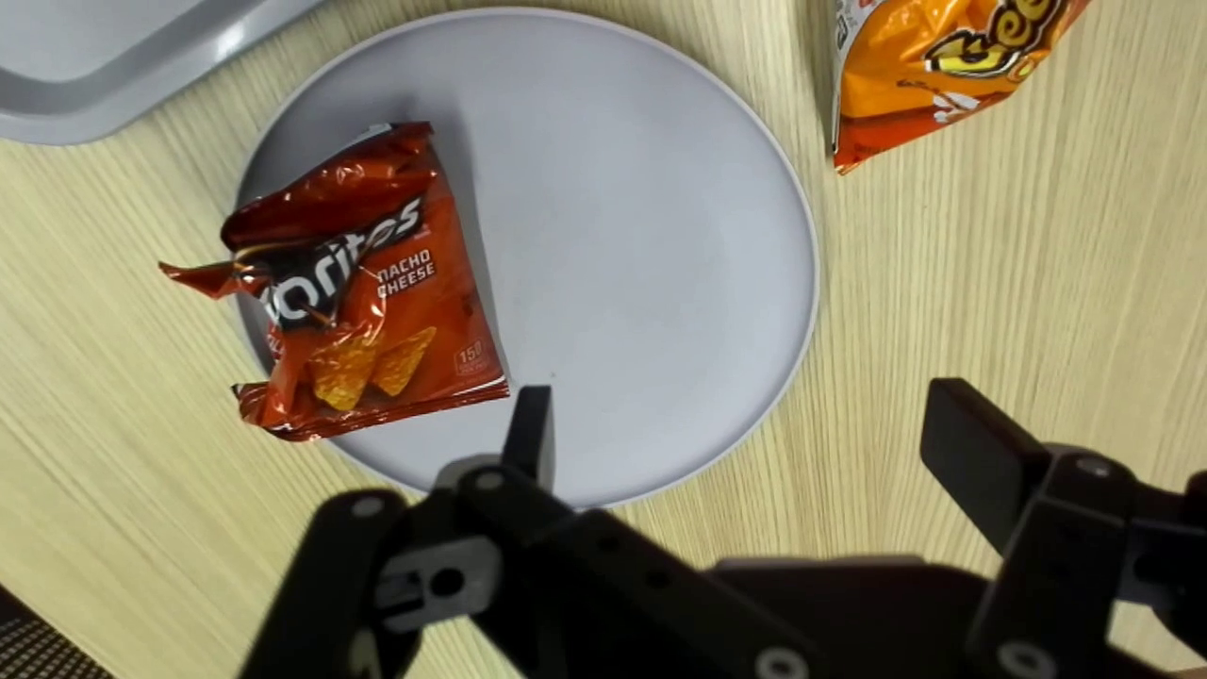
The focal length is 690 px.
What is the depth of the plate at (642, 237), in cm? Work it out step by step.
Physical span ≈ 24.7 cm
Edges: (369, 40), (769, 407)
Span in the image = sqrt((769 - 369)^2 + (407 - 40)^2) = 543 px
Depth = focal length * physical span / span in the image = 690 * 24.7 / 543 = 31.4 cm
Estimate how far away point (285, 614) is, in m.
0.084
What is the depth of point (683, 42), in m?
0.268
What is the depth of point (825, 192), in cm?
30.6
